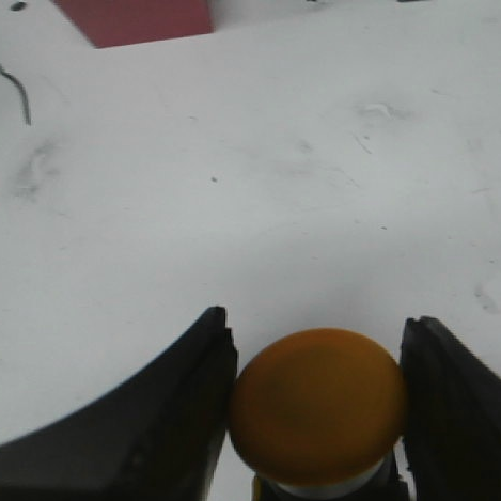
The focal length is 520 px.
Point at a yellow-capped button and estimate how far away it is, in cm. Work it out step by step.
Pixel: (318, 405)
Edges: (231, 406), (405, 406)
Size in the image = 405 - 231 = 174 px
True size ≈ 3.5 cm
Distance = focal length * true size / size in the image = 520 * 3.5 / 174 = 10.5 cm
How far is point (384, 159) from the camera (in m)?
0.264
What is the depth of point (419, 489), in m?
0.105
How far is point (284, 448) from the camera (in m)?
0.097
